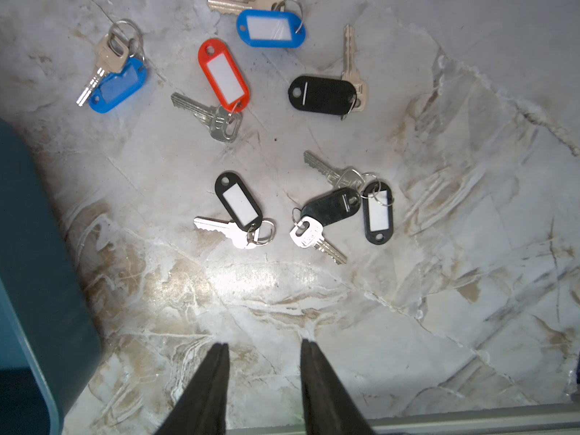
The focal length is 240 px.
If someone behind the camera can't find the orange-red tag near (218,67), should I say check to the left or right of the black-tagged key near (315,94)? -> left
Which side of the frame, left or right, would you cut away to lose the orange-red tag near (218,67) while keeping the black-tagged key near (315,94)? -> left
